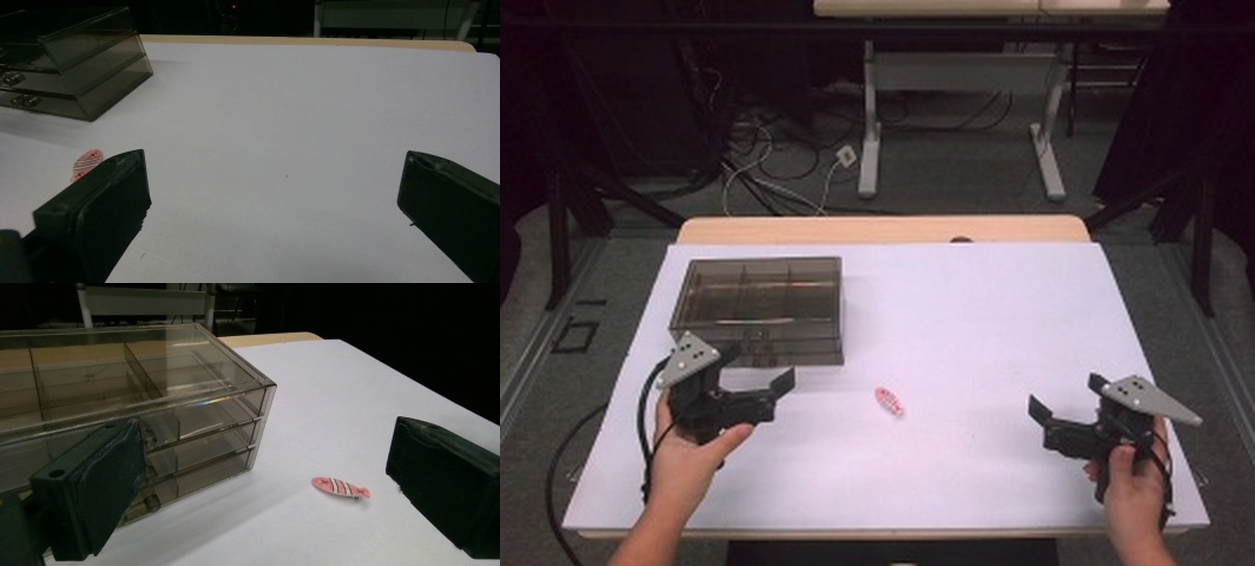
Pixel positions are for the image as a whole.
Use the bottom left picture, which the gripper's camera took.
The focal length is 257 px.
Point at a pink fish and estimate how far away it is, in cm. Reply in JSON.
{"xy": [341, 488], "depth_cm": 26.2}
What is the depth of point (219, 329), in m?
2.169
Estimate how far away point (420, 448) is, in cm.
7.8
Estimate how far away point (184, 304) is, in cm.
157.0
